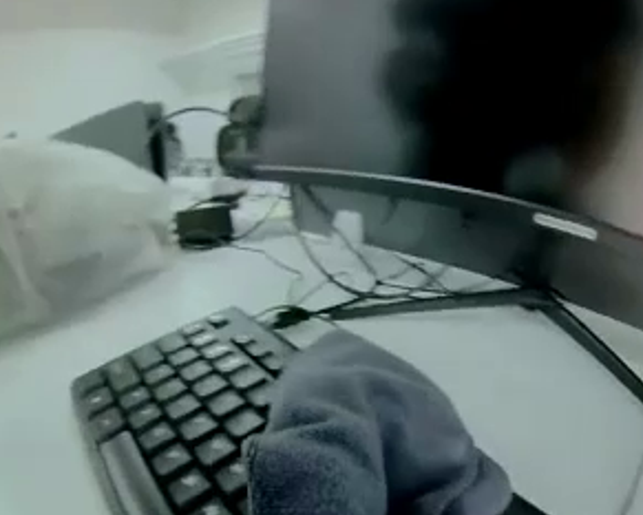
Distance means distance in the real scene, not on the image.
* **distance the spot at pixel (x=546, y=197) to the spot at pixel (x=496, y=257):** 15.2 cm
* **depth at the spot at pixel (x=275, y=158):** 37.1 cm
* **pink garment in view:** No
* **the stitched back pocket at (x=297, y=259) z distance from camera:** Not found
